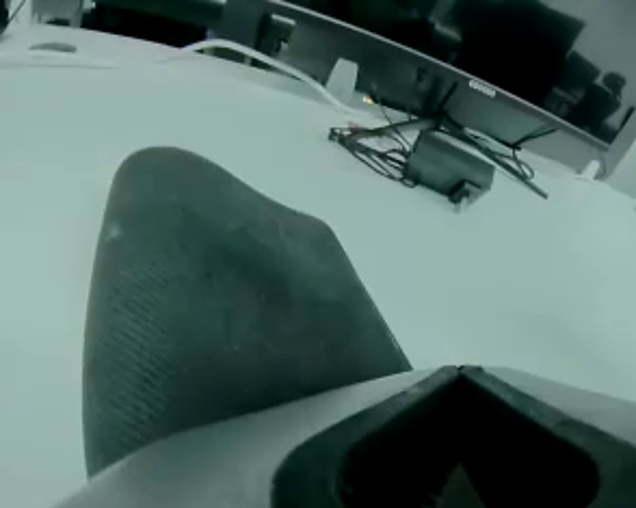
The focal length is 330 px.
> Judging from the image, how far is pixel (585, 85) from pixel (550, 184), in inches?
7.6
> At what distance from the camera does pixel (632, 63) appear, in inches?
11.3
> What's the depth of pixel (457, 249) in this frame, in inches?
10.0
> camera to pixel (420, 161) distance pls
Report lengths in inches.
11.4
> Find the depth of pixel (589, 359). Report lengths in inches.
7.1
